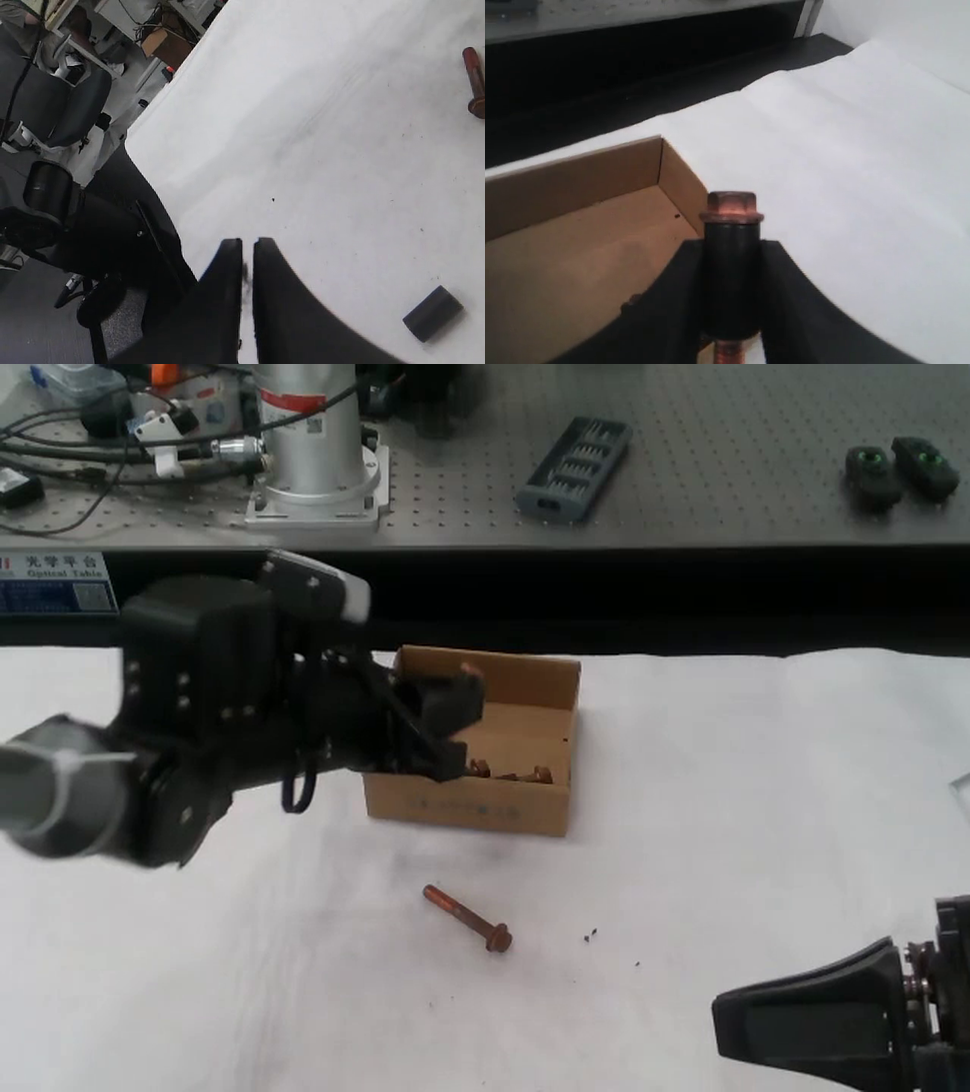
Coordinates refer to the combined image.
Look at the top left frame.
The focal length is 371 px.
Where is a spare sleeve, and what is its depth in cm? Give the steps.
Position in the image: (433, 313)
Endpoints: (412, 333), (452, 297)
Size in pixels = sqrt((452 - 412)**2 + (333 - 297)**2) = 54 px
Actual size ~ 3.3 cm
Distance from the camera = focal length * actual size / size in pixels = 371 * 3.3 / 54 = 22.7 cm
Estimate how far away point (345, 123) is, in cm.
37.1
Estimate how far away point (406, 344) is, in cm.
24.6
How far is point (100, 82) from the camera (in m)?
2.395
